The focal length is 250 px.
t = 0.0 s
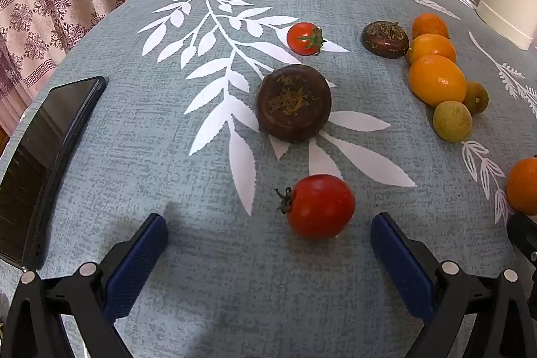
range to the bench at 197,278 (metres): 0.095
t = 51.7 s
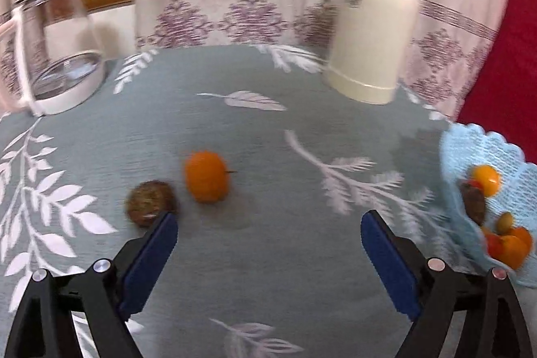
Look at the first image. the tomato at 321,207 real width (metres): 0.028
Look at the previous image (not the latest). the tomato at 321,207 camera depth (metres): 0.092
